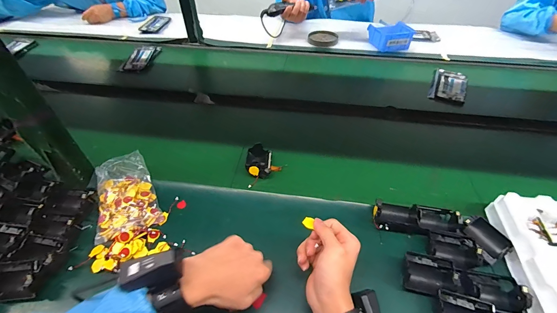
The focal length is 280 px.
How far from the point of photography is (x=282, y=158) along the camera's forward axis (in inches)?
24.54

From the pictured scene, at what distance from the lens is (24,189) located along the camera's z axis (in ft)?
1.82

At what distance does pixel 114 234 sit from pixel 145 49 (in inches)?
29.38

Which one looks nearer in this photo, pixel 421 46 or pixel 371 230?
pixel 371 230

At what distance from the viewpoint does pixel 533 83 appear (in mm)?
877

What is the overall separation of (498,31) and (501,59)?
0.29 metres

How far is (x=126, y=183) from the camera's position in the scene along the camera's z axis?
553 mm

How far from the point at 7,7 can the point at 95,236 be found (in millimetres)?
1347

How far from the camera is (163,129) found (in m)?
1.06

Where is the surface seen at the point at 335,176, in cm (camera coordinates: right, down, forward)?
(12.5, 4.3, 61.0)

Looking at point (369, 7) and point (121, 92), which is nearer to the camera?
point (121, 92)

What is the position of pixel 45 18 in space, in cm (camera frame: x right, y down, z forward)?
(-109.1, -64.9, 129.9)

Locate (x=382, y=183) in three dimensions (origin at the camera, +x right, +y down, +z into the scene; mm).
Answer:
(221, 58, 587)

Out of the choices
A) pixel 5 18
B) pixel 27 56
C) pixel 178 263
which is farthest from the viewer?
pixel 5 18

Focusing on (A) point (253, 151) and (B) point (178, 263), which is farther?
(A) point (253, 151)

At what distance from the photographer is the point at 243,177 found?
1.934 ft

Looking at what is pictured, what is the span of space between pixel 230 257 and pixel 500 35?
136.6 centimetres

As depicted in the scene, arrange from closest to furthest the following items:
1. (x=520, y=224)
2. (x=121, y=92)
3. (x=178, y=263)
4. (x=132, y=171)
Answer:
(x=178, y=263) < (x=520, y=224) < (x=132, y=171) < (x=121, y=92)

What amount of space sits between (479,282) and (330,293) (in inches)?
9.89

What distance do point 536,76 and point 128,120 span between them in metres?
1.39

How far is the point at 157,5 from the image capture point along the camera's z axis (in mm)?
1262

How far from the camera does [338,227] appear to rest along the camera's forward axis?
0.42 meters

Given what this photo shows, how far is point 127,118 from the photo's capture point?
1.01 m
